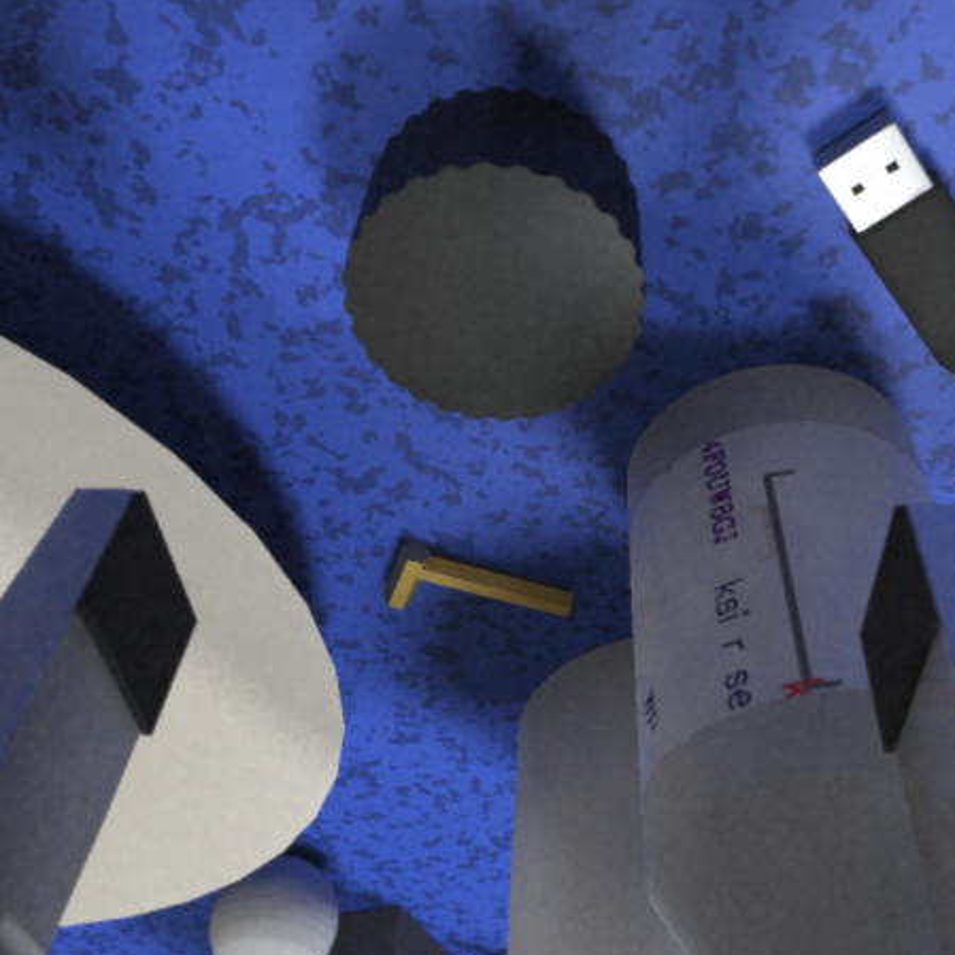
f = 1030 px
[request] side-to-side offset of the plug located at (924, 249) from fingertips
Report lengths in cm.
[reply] Best guess: 5.4 centimetres right.
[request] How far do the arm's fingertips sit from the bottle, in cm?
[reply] Looks like 3.6 centimetres.
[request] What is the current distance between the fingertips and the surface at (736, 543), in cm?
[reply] roughly 4.1 centimetres
